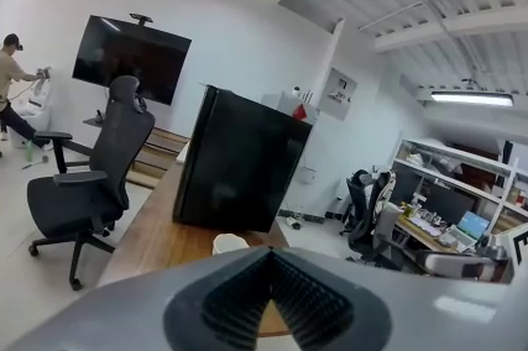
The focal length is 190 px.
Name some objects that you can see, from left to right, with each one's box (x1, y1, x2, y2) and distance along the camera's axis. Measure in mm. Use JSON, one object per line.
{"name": "large black television", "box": [73, 15, 192, 105], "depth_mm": 1442}
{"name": "black mini fridge", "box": [173, 85, 312, 232], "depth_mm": 603}
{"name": "white cup", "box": [213, 234, 249, 255], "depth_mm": 511}
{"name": "black office chair", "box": [340, 169, 370, 235], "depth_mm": 2411}
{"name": "black office chair", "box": [347, 172, 391, 261], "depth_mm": 1518}
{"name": "black computer monitor", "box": [388, 171, 420, 205], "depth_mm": 2891}

